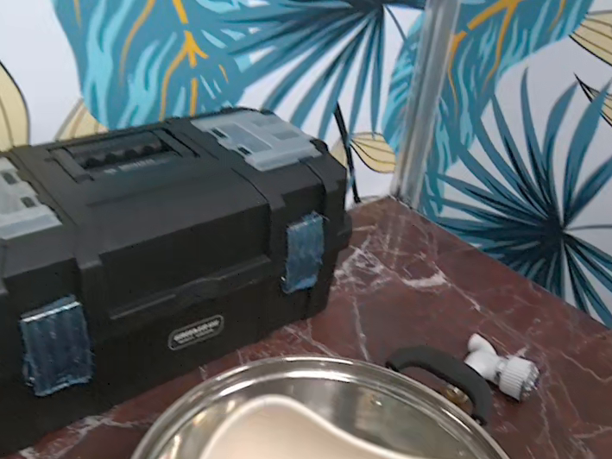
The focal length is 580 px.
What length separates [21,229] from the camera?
0.436 meters

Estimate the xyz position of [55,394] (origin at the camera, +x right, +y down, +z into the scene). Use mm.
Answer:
(-212, 131, 468)

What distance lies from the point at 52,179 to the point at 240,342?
242 millimetres

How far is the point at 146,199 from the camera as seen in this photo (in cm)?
49.8

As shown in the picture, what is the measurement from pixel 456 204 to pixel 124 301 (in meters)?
0.634

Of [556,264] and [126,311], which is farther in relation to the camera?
[556,264]

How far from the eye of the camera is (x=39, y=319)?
0.421 m

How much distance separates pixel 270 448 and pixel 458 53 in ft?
2.625

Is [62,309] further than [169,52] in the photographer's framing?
No

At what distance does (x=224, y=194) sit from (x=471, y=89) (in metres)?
0.515

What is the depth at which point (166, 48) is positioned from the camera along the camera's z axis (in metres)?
0.660

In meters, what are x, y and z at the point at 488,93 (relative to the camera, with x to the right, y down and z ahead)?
(0.262, -0.177, 0.882)

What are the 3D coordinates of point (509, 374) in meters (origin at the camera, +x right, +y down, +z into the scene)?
(0.208, 0.142, 0.594)

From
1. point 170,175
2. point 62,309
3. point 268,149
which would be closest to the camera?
point 62,309

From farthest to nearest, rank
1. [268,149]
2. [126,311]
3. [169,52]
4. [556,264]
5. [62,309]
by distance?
[556,264]
[169,52]
[268,149]
[126,311]
[62,309]

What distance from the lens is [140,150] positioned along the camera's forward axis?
585 millimetres

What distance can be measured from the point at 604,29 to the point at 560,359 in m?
0.372

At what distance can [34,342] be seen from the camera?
1.395 ft

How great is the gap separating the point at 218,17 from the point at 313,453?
571 mm

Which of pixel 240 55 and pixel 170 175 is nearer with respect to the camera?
pixel 170 175

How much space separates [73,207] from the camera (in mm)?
468

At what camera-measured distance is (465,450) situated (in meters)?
0.405

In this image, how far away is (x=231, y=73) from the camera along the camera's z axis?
0.727 meters
